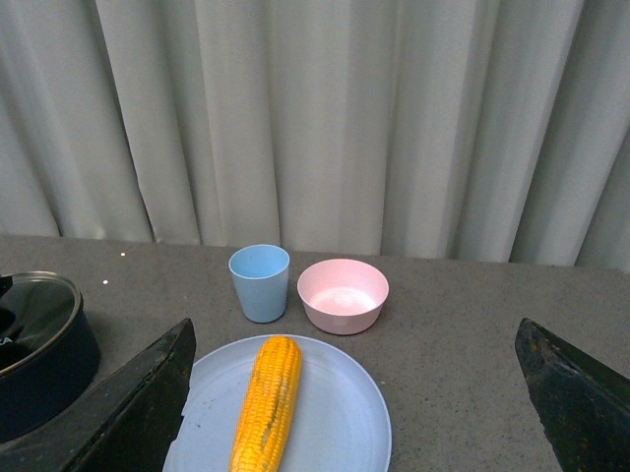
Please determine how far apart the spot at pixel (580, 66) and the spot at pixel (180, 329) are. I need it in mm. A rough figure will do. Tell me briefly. 620 mm or so.
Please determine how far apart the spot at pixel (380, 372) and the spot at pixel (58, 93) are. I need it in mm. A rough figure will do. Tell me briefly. 583 mm or so.
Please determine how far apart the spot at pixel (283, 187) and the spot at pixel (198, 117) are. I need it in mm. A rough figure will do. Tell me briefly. 165 mm or so.
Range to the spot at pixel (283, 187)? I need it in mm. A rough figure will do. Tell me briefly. 629 mm.
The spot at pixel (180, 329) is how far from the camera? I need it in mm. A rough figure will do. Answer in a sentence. I'd estimate 92 mm.
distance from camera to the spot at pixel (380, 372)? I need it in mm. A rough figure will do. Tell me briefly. Somewhere near 448 mm.
